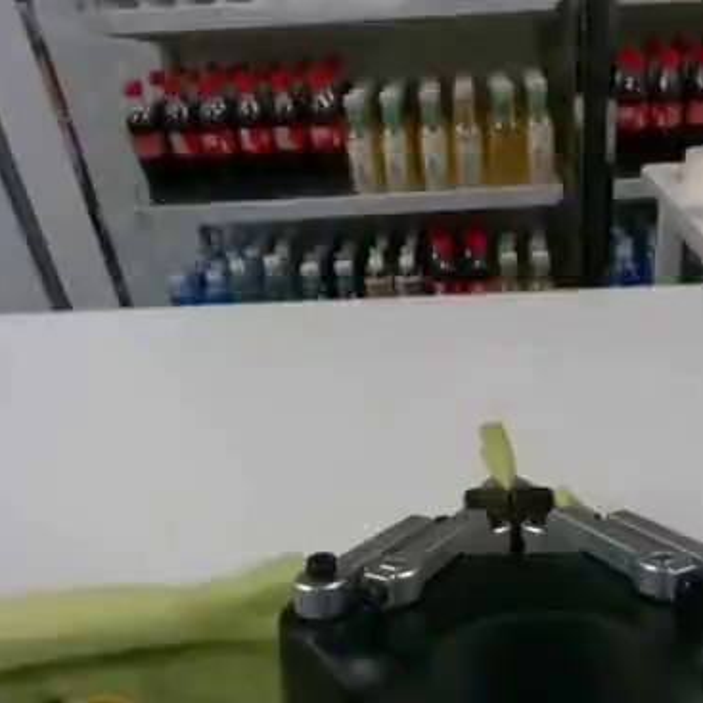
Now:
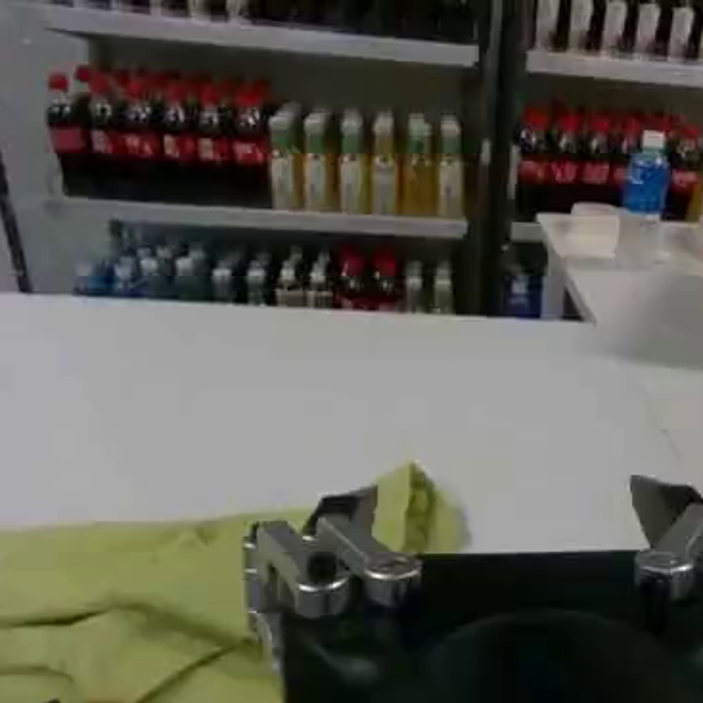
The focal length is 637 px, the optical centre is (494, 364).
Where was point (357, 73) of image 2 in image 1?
[429, 39]
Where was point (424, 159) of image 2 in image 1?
[509, 121]
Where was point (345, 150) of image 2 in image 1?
[425, 122]
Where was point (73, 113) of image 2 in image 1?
[151, 119]
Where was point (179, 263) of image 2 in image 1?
[266, 261]
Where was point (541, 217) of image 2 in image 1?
[647, 169]
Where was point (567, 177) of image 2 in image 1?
[672, 121]
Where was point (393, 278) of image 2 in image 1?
[485, 255]
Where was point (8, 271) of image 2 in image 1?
[108, 286]
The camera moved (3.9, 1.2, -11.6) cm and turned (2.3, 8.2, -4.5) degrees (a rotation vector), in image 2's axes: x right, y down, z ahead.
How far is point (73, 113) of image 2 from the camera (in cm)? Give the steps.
Match in image 1: (151, 119)
Lens distortion: small
Corrected for the turn = (151, 119) rotated by (-2.3, -8.2, 4.5) degrees = (52, 95)
Disparity in x = 52 − 73 = -21 px
Pixels from centre = 52 − 494 = -442 px
Depth = (focal length × move right − pixels from centre × move ahead) ÷ disparity = (637 × 3.9 − (-442) × (-11.6)) ÷ (-21) = (2484.3 − 5127.2) ÷ (-21) = -2642.9 ÷ (-21) = 125.9 cm
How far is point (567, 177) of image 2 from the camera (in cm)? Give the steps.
Match in image 1: (672, 121)
Lens distortion: small
Corrected for the turn = (672, 121) rotated by (-2.3, -8.2, 4.5) degrees = (592, 167)
Disparity in x = 592 − 567 = 25 px
Pixels from centre = 592 − 494 = 98 px
Depth = (focal length × move right − pixels from centre × move ahead) ÷ disparity = (637 × 3.9 − 98 × (-11.6)) ÷ 25 = (2484.3 − (-1136.8)) ÷ 25 = 3621.1 ÷ 25 = 144.8 cm
